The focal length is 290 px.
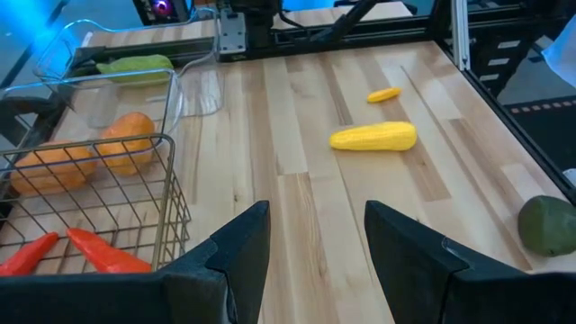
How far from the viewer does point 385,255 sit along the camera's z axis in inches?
3.44

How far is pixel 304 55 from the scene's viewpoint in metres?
0.595

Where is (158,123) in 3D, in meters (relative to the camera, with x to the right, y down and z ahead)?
(-0.220, -0.068, 0.484)

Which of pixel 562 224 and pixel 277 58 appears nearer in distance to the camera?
pixel 562 224

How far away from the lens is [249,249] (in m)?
0.075

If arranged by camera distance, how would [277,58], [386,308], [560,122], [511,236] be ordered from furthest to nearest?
[560,122] > [277,58] > [511,236] > [386,308]

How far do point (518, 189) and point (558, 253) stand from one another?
4.05 inches

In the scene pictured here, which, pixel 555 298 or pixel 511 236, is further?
pixel 511 236

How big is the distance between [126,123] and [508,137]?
1.833ft

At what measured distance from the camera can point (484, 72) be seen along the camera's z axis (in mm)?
700

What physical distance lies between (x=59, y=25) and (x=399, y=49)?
3.143m

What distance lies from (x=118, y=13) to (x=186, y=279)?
3283mm

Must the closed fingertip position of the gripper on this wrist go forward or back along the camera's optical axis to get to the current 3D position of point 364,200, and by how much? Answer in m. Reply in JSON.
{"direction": "forward", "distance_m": 0.270}

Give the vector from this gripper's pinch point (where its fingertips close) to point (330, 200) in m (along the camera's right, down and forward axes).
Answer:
(0.042, 0.027, 0.272)

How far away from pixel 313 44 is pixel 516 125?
0.384m

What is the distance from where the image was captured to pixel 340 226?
358 mm

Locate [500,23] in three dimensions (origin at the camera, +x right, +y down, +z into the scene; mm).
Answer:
(455, -305, 624)

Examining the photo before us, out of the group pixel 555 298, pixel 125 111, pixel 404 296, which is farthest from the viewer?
pixel 125 111

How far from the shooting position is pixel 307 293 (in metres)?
0.311

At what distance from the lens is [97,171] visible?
1.382 feet

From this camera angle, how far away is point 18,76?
2.093 m

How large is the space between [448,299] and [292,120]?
0.432 metres

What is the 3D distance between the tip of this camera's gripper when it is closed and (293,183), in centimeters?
29.1

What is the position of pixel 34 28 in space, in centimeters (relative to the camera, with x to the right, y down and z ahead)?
(-225.2, -119.9, 253.9)

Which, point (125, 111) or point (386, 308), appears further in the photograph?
point (125, 111)

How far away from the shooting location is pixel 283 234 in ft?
1.162

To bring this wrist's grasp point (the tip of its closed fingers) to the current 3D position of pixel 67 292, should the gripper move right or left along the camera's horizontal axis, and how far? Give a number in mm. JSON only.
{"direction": "left", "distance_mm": 38}
